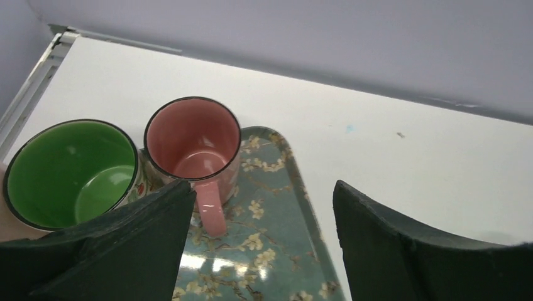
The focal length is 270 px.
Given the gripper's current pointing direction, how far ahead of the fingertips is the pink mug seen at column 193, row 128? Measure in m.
About 0.126 m along the axis.
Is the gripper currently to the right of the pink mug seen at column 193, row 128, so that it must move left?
Yep.
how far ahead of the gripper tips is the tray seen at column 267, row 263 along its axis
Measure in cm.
1.9 cm forward.
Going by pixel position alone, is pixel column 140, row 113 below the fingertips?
Nope.
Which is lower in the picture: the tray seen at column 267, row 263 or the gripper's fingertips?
The tray seen at column 267, row 263 is lower in the picture.
